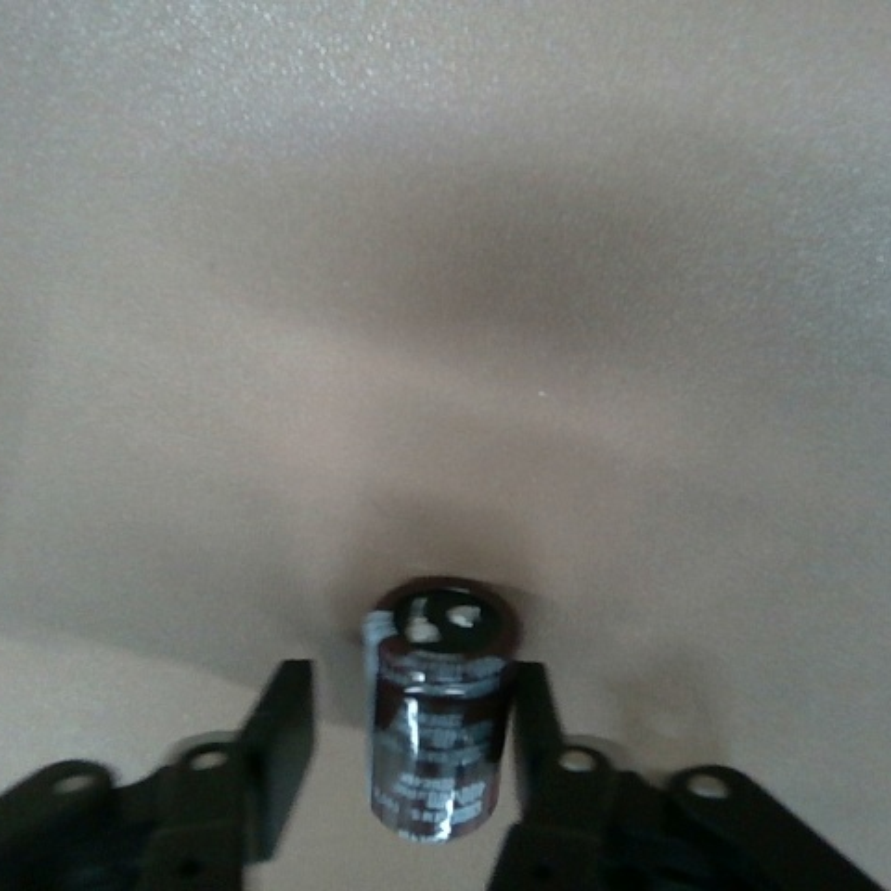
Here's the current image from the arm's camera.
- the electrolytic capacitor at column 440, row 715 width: 2.8 centimeters
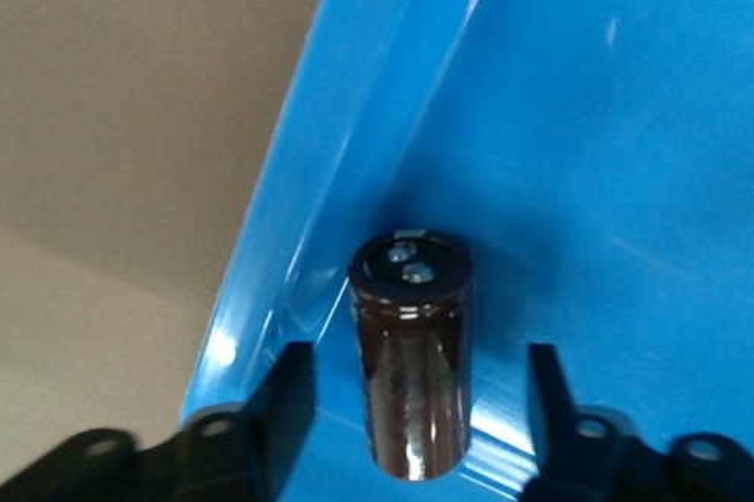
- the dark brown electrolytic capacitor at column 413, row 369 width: 2.5 centimeters
